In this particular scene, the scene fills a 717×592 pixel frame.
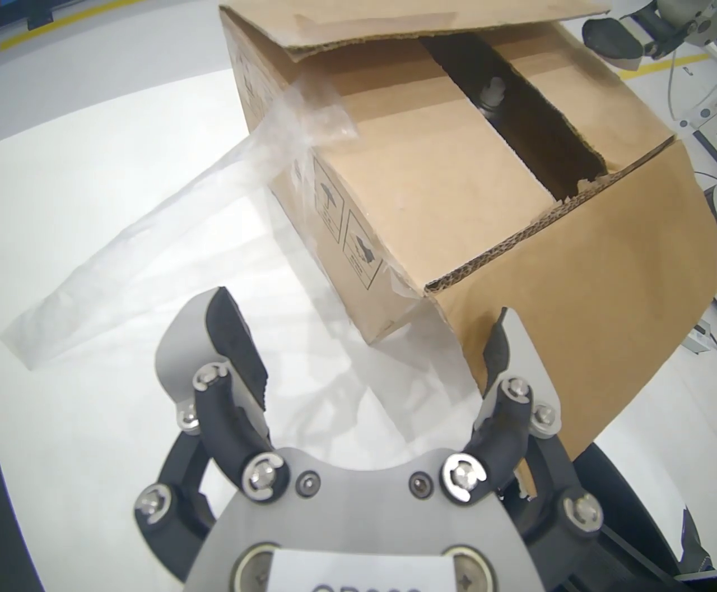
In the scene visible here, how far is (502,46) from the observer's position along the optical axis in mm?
189

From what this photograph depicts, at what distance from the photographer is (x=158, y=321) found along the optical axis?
24.6 centimetres

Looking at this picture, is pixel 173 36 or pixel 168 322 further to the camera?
pixel 173 36

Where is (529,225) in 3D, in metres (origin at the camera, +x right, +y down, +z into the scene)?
(0.087, -0.037, 0.139)

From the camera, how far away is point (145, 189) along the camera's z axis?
283 mm

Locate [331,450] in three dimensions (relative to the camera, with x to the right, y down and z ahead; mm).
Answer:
(-29, 138, 235)

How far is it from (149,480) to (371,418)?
192mm

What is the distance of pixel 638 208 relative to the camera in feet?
0.515

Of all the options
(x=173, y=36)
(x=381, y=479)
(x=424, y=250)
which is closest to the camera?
(x=381, y=479)

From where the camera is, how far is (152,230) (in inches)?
10.59

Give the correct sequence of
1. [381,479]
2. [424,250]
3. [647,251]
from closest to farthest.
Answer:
[381,479], [424,250], [647,251]

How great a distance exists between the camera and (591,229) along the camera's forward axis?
0.144 m

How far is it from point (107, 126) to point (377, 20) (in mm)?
362

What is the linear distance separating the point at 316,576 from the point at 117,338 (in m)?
0.291

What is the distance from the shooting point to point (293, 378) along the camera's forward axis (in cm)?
24.9

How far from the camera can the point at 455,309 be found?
0.394 feet

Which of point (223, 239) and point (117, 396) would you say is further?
point (223, 239)

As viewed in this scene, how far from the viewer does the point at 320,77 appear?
0.144 metres

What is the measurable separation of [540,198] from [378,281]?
102 mm

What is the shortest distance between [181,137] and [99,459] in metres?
0.345

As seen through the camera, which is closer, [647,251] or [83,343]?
[647,251]

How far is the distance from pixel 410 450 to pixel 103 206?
0.403m

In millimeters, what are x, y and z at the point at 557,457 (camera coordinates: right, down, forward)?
(54, 45, 71)
